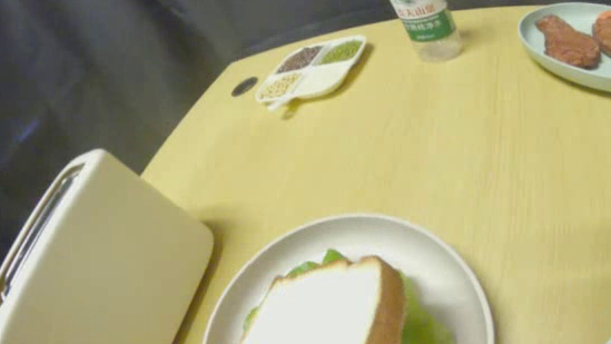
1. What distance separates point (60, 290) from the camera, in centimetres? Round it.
22 centimetres
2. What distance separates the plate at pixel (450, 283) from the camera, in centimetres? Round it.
21 centimetres
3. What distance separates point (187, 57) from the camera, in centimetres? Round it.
91 centimetres
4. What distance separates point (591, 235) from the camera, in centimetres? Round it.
19 centimetres
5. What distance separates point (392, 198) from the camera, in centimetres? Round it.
30 centimetres
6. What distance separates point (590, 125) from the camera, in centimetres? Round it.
25 centimetres
